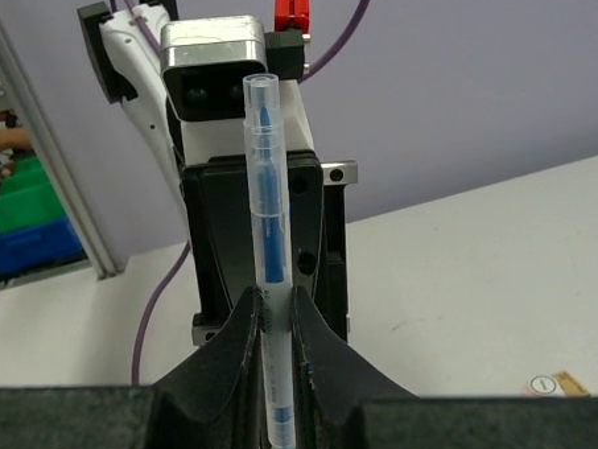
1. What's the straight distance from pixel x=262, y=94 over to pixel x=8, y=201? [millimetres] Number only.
1079
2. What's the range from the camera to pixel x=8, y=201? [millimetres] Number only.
1026
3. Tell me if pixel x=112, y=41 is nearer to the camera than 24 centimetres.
No.
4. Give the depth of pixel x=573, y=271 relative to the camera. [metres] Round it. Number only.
0.63
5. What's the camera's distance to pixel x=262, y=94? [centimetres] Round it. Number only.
12
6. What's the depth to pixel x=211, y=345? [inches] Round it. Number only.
4
